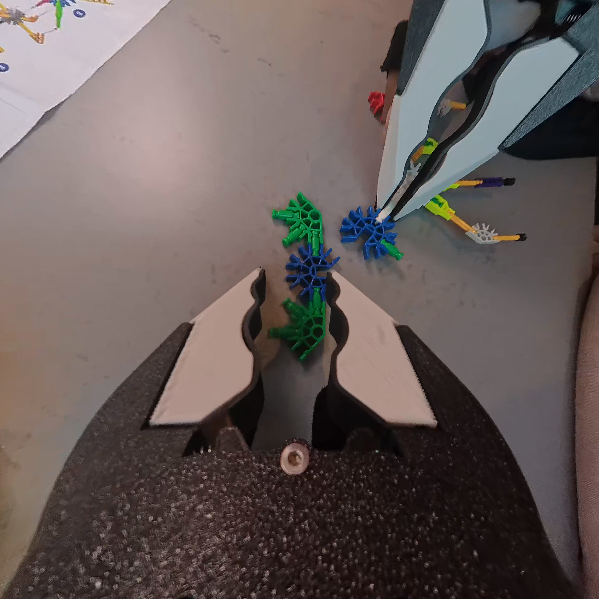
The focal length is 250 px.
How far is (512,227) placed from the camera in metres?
0.206

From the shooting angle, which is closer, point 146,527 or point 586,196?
point 146,527

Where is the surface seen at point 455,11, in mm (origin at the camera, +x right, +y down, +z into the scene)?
(70, -129, 112)

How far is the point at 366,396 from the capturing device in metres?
0.069

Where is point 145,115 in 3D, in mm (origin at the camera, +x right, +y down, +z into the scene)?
(-98, -118, 161)

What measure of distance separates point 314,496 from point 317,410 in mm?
104

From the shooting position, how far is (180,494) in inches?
1.84

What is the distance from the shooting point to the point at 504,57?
120 mm

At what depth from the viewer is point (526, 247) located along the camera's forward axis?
20.5 cm

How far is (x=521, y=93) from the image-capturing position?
0.122m

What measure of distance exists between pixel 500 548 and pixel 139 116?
238 mm

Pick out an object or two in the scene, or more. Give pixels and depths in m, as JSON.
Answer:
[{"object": "printed instruction sheet", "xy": [48, 65], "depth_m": 0.153}, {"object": "blue connector", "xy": [311, 269], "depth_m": 0.157}, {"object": "green connector", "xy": [308, 330], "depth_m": 0.150}, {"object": "purple rod", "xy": [489, 182], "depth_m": 0.199}]

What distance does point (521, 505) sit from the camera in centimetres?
4.9

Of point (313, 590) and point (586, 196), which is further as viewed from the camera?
point (586, 196)

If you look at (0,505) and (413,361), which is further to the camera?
(0,505)

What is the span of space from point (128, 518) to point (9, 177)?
0.190m

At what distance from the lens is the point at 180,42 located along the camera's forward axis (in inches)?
6.94

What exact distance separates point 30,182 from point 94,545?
18.4cm
